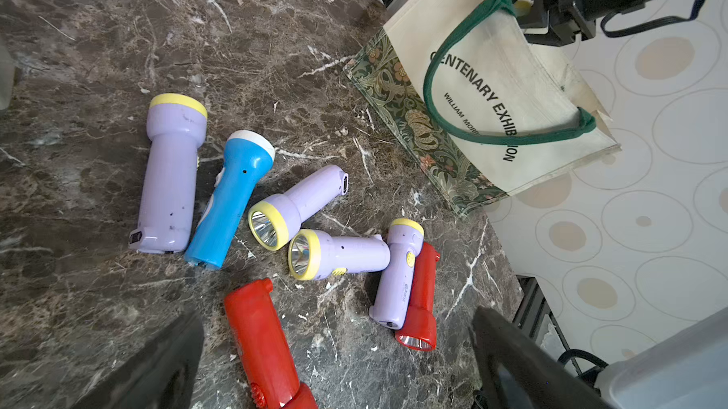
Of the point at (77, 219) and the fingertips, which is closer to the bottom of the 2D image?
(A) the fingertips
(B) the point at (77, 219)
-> A
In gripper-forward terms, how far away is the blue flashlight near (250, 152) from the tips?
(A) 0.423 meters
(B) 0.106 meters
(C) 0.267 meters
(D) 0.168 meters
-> D
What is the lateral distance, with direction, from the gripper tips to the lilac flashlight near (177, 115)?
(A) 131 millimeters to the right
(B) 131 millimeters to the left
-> B
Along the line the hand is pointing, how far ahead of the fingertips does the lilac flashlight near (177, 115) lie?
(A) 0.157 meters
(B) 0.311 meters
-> A
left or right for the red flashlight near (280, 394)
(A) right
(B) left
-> B
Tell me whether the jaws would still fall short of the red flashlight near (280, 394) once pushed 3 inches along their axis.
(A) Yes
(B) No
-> B
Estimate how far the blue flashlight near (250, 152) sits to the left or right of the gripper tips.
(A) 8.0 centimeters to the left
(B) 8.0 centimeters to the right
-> A
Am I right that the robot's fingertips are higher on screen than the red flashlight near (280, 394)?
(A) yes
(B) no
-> A
